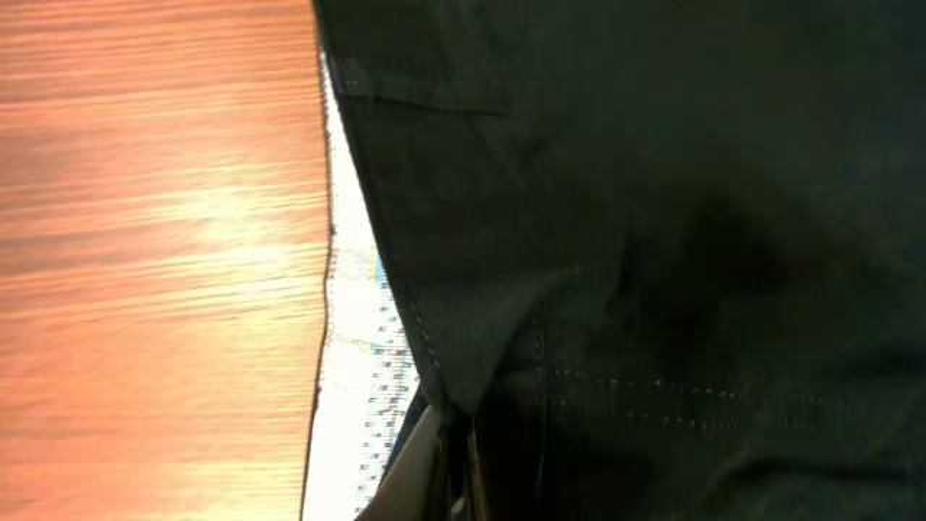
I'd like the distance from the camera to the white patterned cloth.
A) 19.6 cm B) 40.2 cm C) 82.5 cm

A

